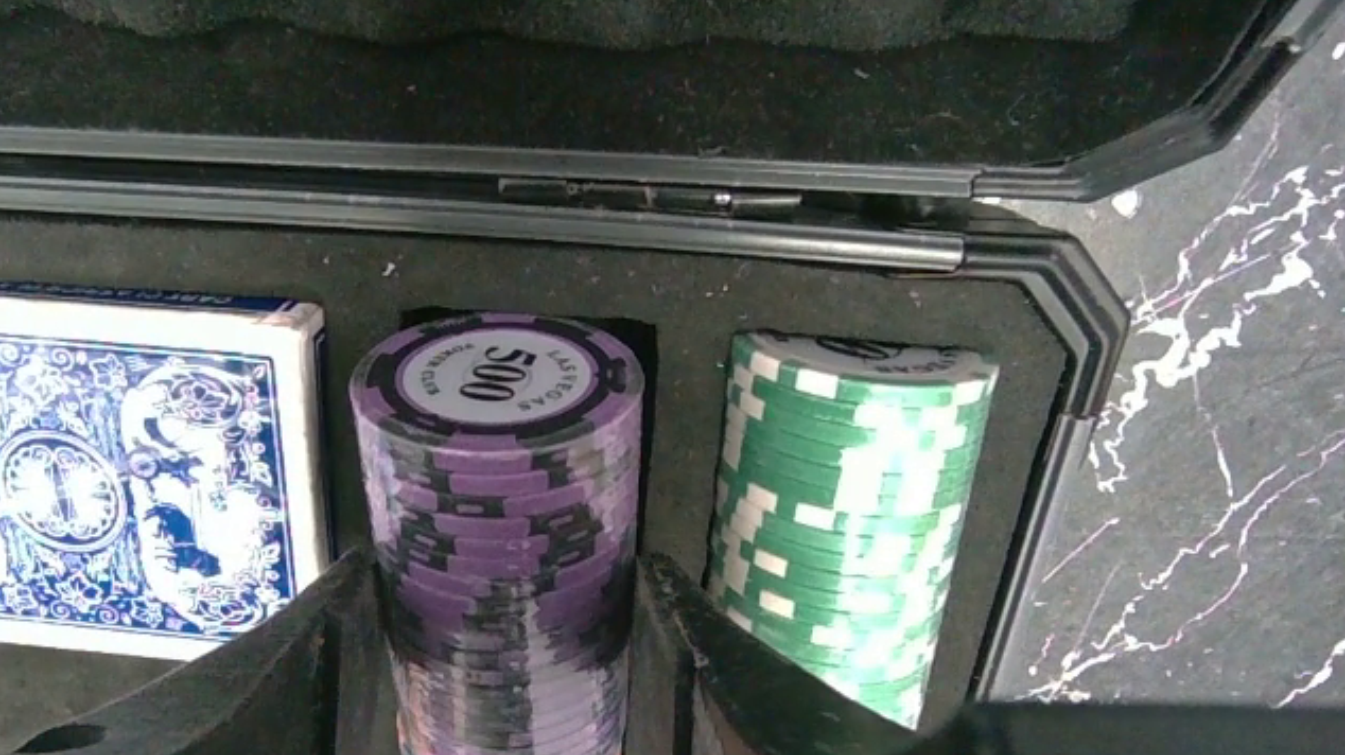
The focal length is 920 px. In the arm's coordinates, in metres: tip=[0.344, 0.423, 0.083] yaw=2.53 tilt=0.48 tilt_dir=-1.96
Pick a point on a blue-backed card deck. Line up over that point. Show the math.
Blue-backed card deck: at (62, 442)
Going straight down, the gripper lands at: (506, 569)
Offset right in the image ~ -0.073 m
Offset up in the image ~ 0.019 m
Image right, in the arm's axes = (cos(yaw), sin(yaw)) = (cos(2.53), sin(2.53)) = (-0.819, 0.574)
Image up, in the arm's axes = (-sin(yaw), cos(yaw)) = (-0.574, -0.819)
Move = offset right * image right + offset up * image up = -0.073 * (-0.819, 0.574) + 0.019 * (-0.574, -0.819) = (0.049, -0.057) m
Target = tip + move = (0.344, 0.423) + (0.049, -0.057) = (0.393, 0.366) m
Length of the move = sqrt(0.049**2 + (-0.057)**2) = 0.075 m
Lined up to begin with (within 0.02 m)? 0.075 >= 0.02, so no
